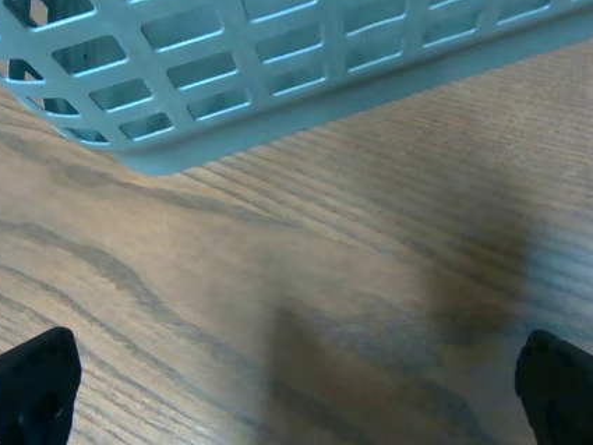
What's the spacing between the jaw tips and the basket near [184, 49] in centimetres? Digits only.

11.5

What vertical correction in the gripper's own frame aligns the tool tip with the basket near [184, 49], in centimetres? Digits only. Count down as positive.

-4.8

